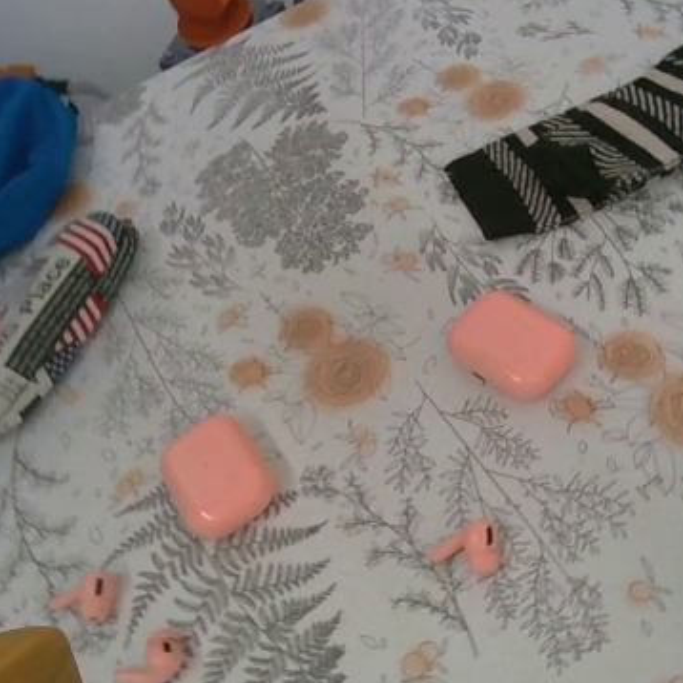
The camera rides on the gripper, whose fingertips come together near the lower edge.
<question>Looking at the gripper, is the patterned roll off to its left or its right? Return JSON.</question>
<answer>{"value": "left"}</answer>
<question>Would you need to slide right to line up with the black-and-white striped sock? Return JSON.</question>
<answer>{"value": true}</answer>
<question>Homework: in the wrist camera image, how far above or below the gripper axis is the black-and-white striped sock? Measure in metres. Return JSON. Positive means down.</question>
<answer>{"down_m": -0.013}</answer>
